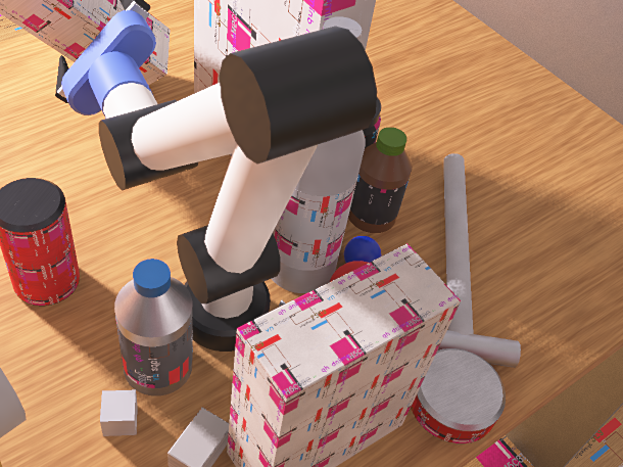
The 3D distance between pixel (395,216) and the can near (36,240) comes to 389 mm.
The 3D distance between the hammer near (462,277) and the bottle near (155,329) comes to 340 mm.
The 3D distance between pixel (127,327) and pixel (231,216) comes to 139 mm.
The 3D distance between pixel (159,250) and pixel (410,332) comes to 358 mm.
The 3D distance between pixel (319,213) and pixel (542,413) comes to 921 mm.
